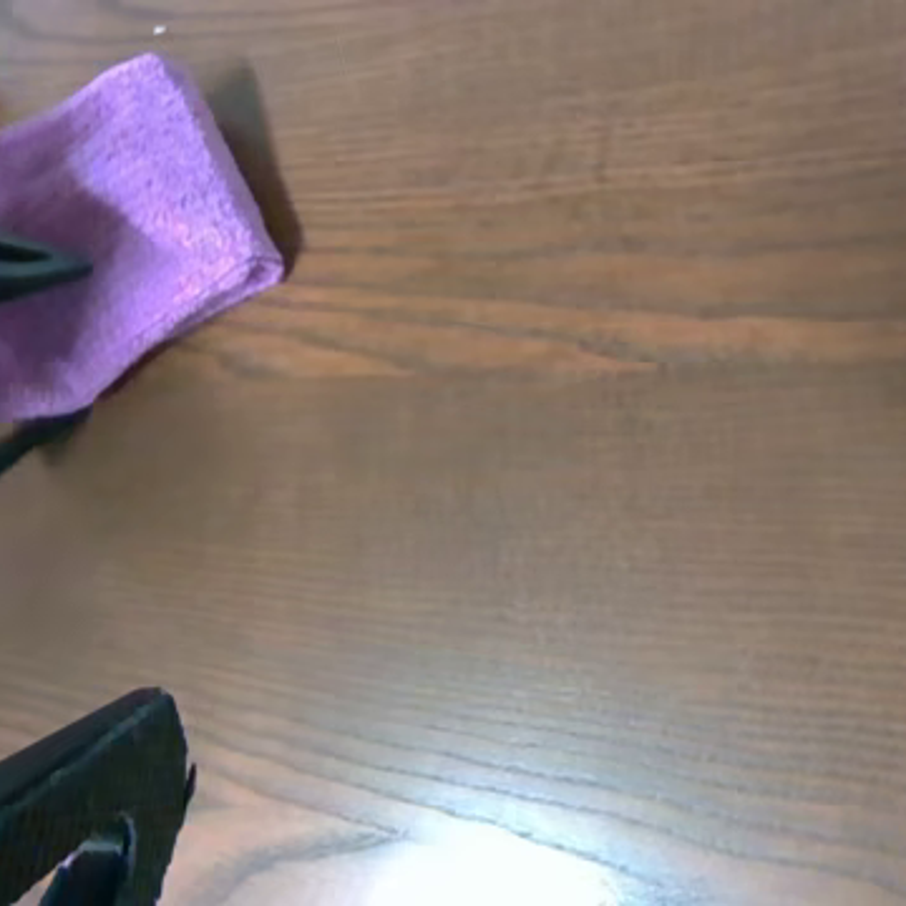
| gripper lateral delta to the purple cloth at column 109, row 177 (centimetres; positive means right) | -21.3 |
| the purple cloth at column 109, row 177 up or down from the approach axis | up |
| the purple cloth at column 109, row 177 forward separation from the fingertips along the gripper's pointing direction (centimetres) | 31.7 |
